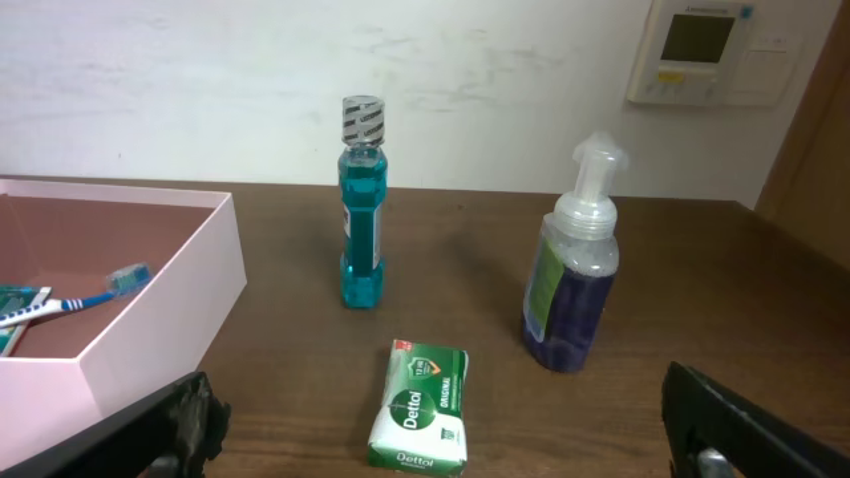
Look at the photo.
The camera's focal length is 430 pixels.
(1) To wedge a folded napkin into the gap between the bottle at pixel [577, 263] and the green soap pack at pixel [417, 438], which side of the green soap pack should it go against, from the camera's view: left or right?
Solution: right
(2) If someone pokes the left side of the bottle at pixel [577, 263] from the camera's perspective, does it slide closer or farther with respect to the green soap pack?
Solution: farther
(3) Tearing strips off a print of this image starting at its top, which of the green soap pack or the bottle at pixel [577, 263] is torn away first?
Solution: the bottle
